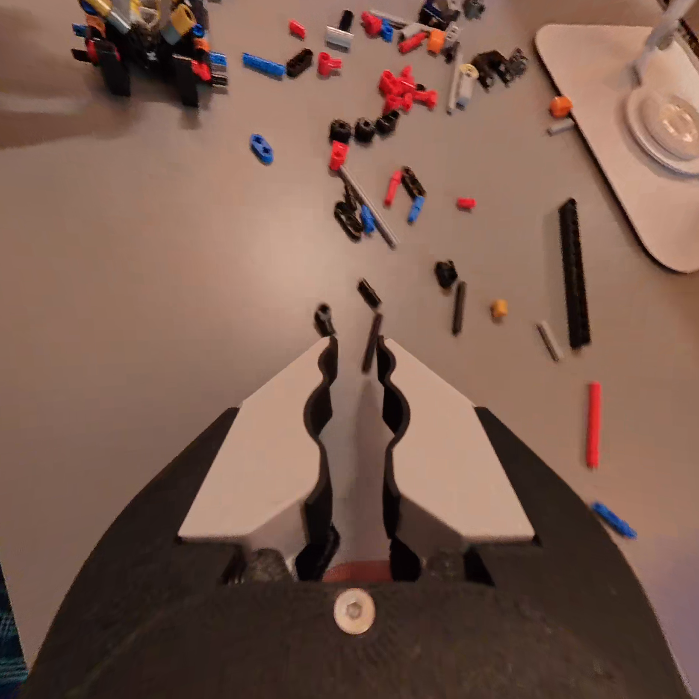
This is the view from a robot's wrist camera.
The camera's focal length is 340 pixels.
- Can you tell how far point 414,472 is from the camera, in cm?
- Approx. 7.3cm
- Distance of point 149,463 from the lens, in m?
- Approx. 0.139m
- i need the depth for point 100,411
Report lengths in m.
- Approx. 0.142m
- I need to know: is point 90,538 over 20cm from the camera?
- No
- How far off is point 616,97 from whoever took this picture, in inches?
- Approx. 11.0in
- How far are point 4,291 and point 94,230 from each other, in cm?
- Approx. 4.4cm
